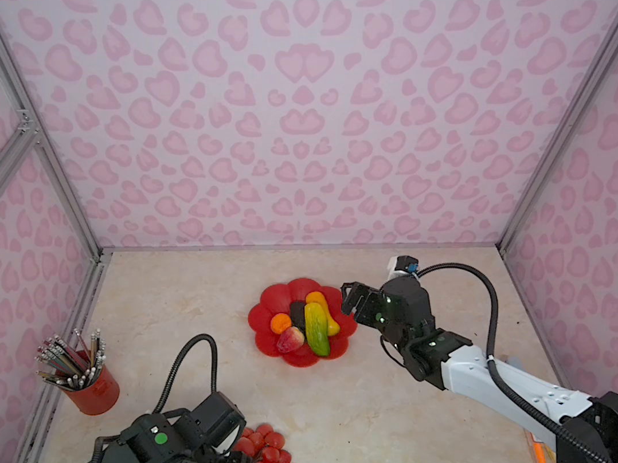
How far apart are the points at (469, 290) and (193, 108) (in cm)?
83.3
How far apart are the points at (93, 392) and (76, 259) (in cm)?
47.8
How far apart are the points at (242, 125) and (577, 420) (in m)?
0.845
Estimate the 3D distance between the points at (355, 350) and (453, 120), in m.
0.577
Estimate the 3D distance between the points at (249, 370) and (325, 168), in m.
0.531
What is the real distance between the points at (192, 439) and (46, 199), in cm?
76.0
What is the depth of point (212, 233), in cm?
123.7
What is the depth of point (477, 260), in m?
1.215
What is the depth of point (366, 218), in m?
1.199
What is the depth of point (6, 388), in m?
0.890
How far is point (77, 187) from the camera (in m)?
1.105
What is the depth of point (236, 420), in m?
0.620
